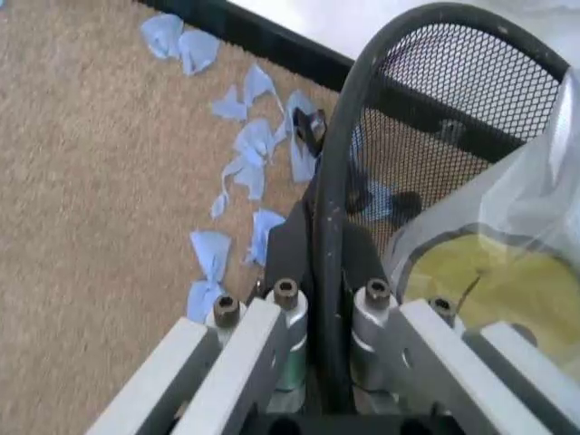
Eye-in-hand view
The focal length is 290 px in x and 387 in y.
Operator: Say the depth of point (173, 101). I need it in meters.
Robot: around 0.392 m
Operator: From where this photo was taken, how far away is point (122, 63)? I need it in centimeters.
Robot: around 38.9 cm
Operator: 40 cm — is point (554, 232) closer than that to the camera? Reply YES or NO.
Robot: YES
